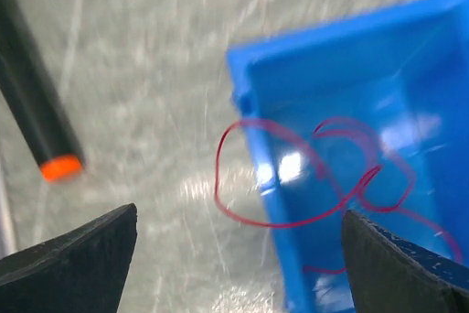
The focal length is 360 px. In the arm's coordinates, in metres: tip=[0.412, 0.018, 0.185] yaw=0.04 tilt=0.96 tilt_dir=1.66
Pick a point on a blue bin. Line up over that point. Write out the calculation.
Blue bin: at (441, 70)
Spot straight below the gripper: (260, 207)
Offset right in the image ≈ 0.128 m
Offset up in the image ≈ 0.098 m
Image right, in the arm's axes = (cos(yaw), sin(yaw)) = (cos(0.04), sin(0.04)) = (0.999, 0.040)
Image up, in the arm's axes = (-sin(yaw), cos(yaw)) = (-0.040, 0.999)
Move = offset right × image right + offset up × image up = 0.128 × (0.999, 0.040) + 0.098 × (-0.040, 0.999) = (0.124, 0.103) m
Target = tip + move = (0.412, 0.018) + (0.124, 0.103) = (0.536, 0.121) m
Length of the move = √(0.124² + 0.103²) = 0.161 m
Lined up already (within 0.02 m)? 0.161 ≥ 0.02, so no
